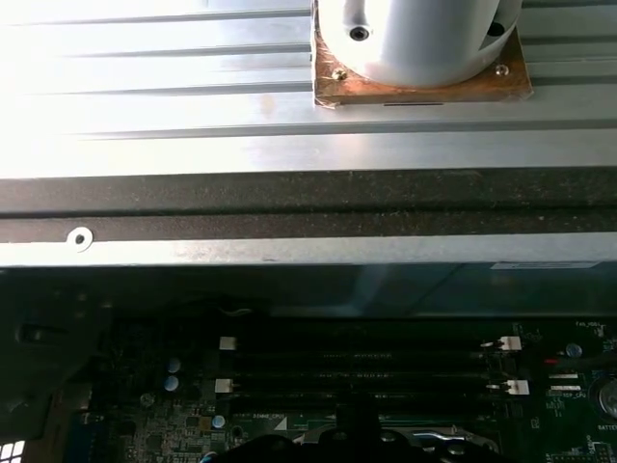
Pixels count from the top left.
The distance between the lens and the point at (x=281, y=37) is 31.2 cm.
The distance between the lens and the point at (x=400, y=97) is 28.1 cm.
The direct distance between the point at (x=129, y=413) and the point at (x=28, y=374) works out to 7.6 cm.
